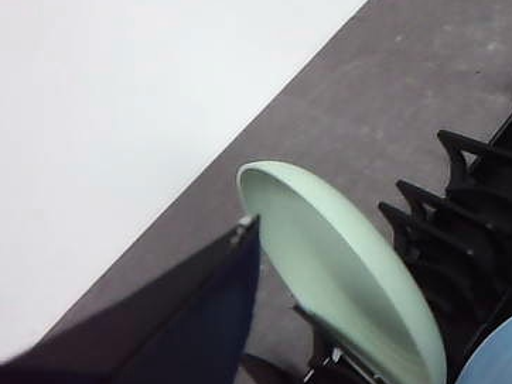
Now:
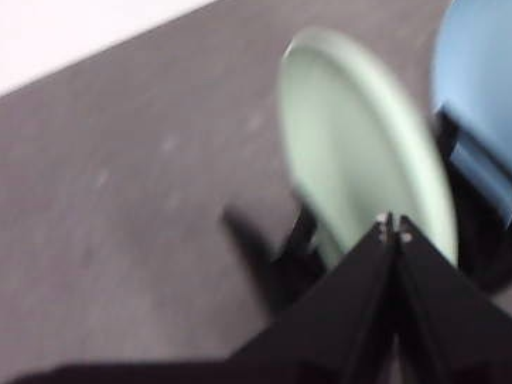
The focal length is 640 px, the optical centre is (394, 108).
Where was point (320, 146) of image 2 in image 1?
[308, 258]
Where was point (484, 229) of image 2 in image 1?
[473, 272]
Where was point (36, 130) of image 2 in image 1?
hidden
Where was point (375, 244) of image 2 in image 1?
on the gripper
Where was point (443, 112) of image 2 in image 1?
[403, 184]
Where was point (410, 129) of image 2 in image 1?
[338, 209]
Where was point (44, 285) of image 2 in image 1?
out of view
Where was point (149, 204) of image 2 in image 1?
hidden
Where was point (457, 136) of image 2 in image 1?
[421, 200]
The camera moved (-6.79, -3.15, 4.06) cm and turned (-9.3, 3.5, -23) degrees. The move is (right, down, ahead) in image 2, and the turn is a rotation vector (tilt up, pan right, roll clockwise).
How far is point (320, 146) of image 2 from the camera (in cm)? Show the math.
In image 1: (308, 258)
Lens distortion: small
With the camera's turn undone = (308, 258) rotated by (9.3, -3.5, 23) degrees = (240, 103)
Parallax in x = 240 − 320 = -80 px
Pixels from centre = 240 − 394 = -154 px
Depth = (focal length × move right − pixels from centre × move ahead) ÷ parallax = (640 × (-6.79) − (-154) × 4.06) ÷ (-80) = (-4345.6 − (-625.24)) ÷ (-80) = -3720.36 ÷ (-80) = 46.5 cm
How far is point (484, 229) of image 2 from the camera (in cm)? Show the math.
In image 1: (473, 272)
Lens distortion: small
With the camera's turn undone = (473, 272) rotated by (9.3, -3.5, 23) degrees = (385, 177)
Parallax in x = 385 − 484 = -99 px
Pixels from centre = 385 − 394 = -9 px
Depth = (focal length × move right − pixels from centre × move ahead) ÷ parallax = (640 × (-6.79) − (-9) × 4.06) ÷ (-99) = (-4345.6 − (-36.54)) ÷ (-99) = -4309.06 ÷ (-99) = 43.5 cm
